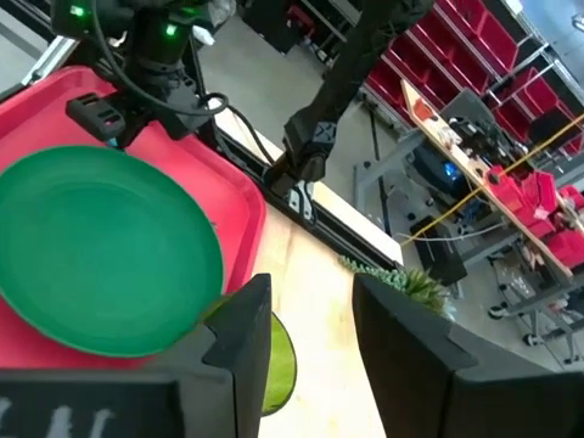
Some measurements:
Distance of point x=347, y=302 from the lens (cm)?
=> approximately 67.9 centimeters
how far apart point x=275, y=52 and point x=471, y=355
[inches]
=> approximately 157.6 inches
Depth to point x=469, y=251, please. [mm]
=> approximately 3426 millimeters
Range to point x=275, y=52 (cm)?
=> approximately 373.0 centimeters
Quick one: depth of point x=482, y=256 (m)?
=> approximately 3.288 meters
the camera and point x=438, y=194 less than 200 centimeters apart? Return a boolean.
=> false
